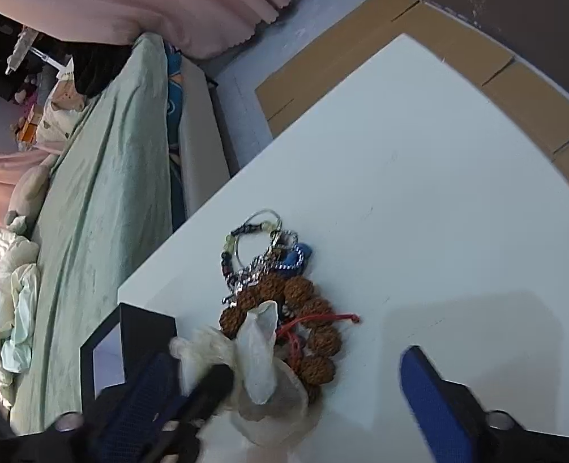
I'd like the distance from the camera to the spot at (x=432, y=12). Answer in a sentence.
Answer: Relative to the camera, the spot at (x=432, y=12) sits at a depth of 846 millimeters.
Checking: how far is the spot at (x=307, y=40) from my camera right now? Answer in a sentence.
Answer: The camera sees the spot at (x=307, y=40) at a depth of 1224 millimeters.
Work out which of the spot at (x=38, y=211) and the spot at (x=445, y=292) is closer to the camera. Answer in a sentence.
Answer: Weighing the spot at (x=38, y=211) against the spot at (x=445, y=292) for camera distance, the nearer is the spot at (x=445, y=292).
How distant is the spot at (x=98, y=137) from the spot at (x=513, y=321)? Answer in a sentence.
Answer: The Euclidean distance from the spot at (x=513, y=321) to the spot at (x=98, y=137) measures 1092 millimeters.
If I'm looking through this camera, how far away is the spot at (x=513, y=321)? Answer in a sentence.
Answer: From where the picture was taken, the spot at (x=513, y=321) is about 137 millimeters away.
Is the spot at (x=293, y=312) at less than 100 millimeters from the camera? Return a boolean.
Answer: False
